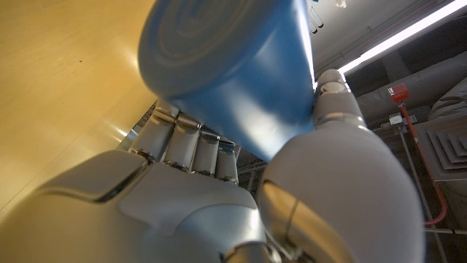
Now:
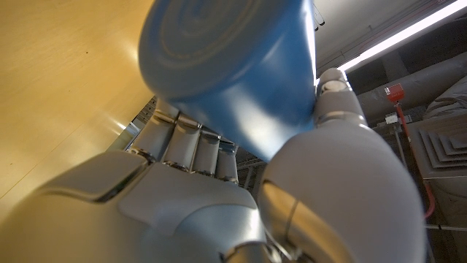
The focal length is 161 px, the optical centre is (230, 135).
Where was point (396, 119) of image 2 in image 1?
[400, 119]
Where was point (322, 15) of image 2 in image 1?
[321, 18]
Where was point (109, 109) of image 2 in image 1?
[107, 118]
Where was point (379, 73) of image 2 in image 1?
[380, 74]
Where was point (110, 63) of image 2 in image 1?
[107, 71]
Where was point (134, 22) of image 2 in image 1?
[132, 27]
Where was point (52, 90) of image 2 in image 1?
[43, 103]
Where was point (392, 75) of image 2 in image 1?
[393, 75]
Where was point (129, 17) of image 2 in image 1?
[127, 22]
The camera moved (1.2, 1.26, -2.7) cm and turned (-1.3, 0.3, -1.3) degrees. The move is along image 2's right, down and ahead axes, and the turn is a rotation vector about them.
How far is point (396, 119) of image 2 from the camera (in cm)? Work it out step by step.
Same point in image 1: (400, 119)
Lens distortion: small
Without the rotation = (400, 119) rotated by (1.3, -0.3, 1.3) degrees = (399, 119)
Shift in x = 399 - 396 = 3 px, too small to triangulate
Estimated depth ≈ 211.5 cm
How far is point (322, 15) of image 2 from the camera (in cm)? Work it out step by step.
Same point in image 1: (321, 18)
Lens distortion: small, but non-square pixels can throw off triangulation
Estimated depth ≈ 335.1 cm
